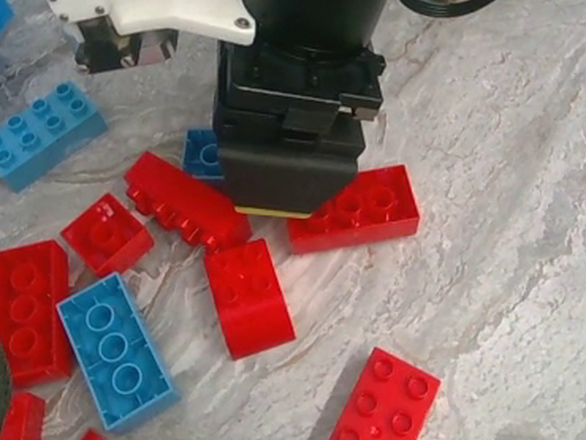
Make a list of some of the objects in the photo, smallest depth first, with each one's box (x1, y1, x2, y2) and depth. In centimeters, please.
1. blue toy brick: [57, 274, 179, 432]; 27.7 cm
2. red toy brick: [206, 241, 296, 359]; 28.8 cm
3. red toy brick: [125, 152, 252, 252]; 30.3 cm
4. red toy brick: [62, 195, 154, 279]; 31.3 cm

